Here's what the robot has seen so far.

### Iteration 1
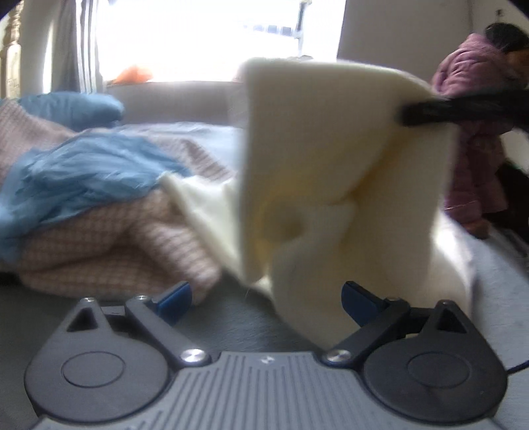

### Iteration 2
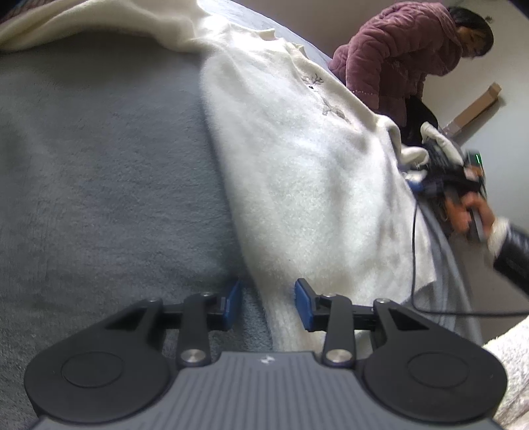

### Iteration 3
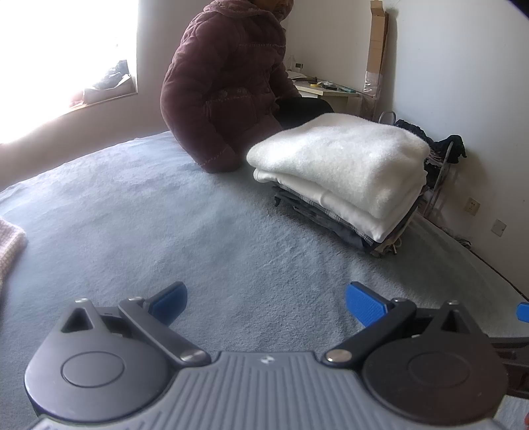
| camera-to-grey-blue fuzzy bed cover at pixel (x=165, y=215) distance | 587 mm. |
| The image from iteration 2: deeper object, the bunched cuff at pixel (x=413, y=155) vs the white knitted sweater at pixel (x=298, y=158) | The bunched cuff. |
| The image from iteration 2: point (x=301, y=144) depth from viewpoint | 271 mm. |
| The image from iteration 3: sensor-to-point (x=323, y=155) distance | 481 mm. |
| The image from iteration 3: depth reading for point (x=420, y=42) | 1066 mm. |
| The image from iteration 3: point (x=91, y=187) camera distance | 684 mm. |
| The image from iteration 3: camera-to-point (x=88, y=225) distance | 537 mm. |
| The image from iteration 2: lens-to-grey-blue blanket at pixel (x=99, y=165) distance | 136 mm. |
